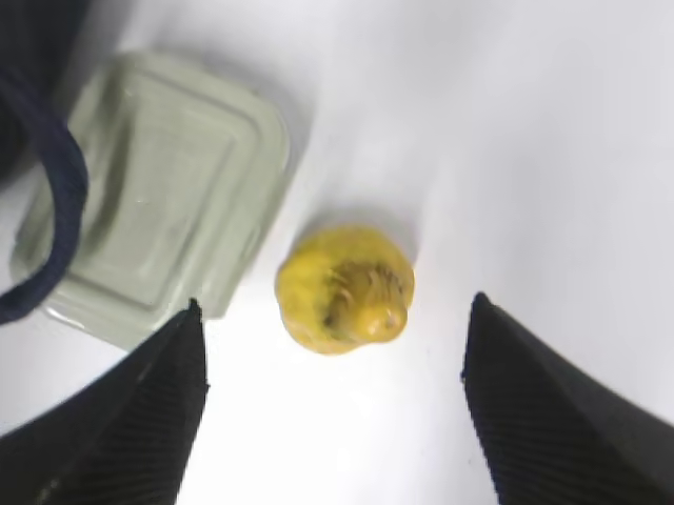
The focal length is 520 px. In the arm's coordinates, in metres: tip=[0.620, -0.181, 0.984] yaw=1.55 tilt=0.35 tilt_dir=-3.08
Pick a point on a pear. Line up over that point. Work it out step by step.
Pear: pixel (347, 289)
Where the gripper would land: (337, 260)
Error right in the picture ≈ 0.004 m
Error up in the picture ≈ -0.013 m
Picture right, in the arm's axes = (cos(yaw), sin(yaw)) = (cos(1.55), sin(1.55)) = (0.021, 1.000)
Picture up, in the arm's axes = (-sin(yaw), cos(yaw)) = (-1.000, 0.021)
Move = error right · picture right + error up · picture up = 0.004 · (0.021, 1.000) + (-0.013) · (-1.000, 0.021) = (0.013, 0.004) m
Target = tip + move = (0.620, -0.181) + (0.013, 0.004) = (0.633, -0.177) m
Distance to move = √(0.013² + 0.004²) = 0.014 m
Lined up before moving (within 0.02 m)? 0.014 < 0.02, so yes
